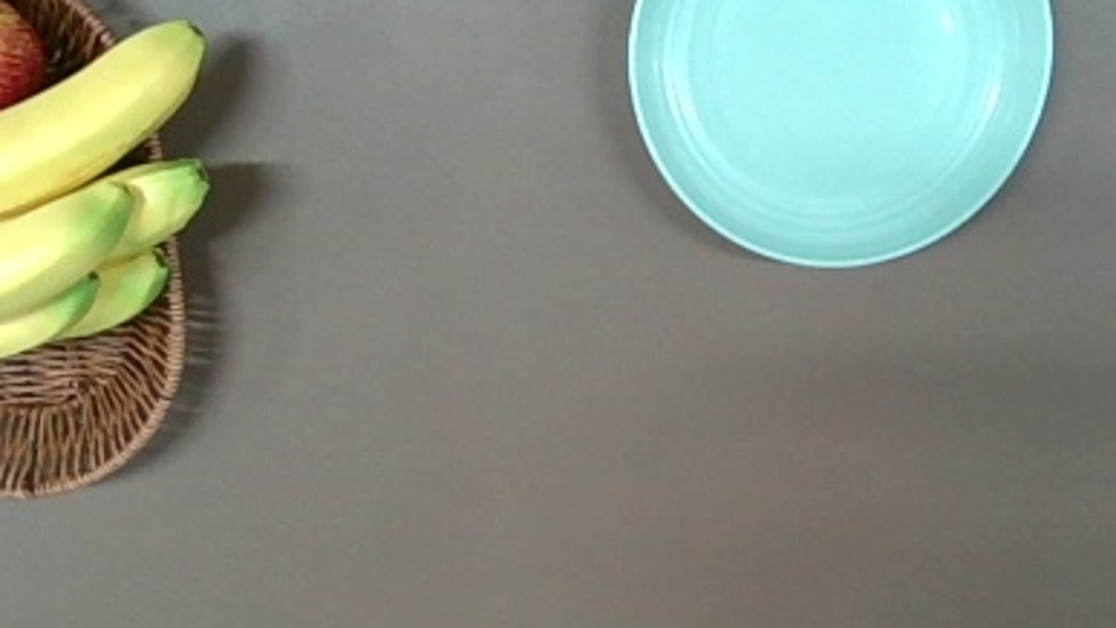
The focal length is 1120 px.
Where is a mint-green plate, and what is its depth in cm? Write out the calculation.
Pixel: (846, 24)
Edges: (630, 50), (1051, 50)
Span in the image = 1051 - 630 = 421 px
True span ~ 19.8 cm
Depth = focal length * true span / span in the image = 1120 * 19.8 / 421 = 52.7 cm
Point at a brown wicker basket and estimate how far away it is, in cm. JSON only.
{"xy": [44, 422], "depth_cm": 59.3}
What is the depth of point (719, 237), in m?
0.572
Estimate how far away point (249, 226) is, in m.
0.575
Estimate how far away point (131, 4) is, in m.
0.548
